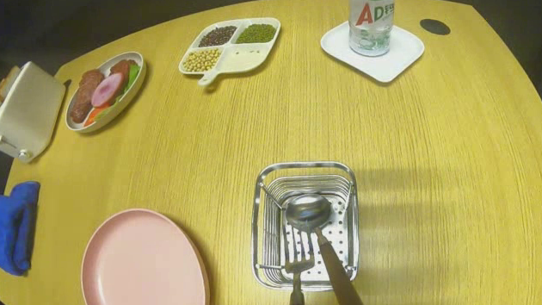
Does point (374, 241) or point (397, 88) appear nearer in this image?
point (374, 241)

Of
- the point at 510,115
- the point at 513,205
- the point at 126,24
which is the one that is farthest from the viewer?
the point at 126,24

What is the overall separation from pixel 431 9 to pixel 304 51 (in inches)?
11.65

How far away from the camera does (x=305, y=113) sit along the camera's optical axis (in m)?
0.36

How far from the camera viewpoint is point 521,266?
19.3 centimetres

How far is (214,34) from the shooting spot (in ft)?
1.60

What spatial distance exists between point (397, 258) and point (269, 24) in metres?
0.47

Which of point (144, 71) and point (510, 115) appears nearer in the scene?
point (510, 115)

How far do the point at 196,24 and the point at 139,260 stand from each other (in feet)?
1.77

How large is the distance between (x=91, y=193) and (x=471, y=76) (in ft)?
2.04

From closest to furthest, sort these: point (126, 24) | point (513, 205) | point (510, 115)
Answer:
point (513, 205)
point (510, 115)
point (126, 24)

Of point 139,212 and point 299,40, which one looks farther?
point 299,40

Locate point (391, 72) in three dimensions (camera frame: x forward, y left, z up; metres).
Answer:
(0.356, -0.162, 0.134)

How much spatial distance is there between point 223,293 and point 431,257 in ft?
0.76

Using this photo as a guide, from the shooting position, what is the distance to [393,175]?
0.953 feet

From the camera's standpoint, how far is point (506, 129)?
0.28 m

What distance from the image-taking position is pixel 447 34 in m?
0.38

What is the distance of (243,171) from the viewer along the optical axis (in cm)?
34.1

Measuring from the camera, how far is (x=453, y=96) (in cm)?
32.2

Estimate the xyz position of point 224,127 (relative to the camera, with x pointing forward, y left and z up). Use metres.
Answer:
(0.382, 0.064, 0.041)

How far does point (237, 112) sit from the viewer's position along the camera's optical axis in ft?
1.28

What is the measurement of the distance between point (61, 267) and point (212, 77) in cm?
43.3

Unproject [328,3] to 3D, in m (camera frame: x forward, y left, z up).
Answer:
(0.488, -0.101, 0.351)
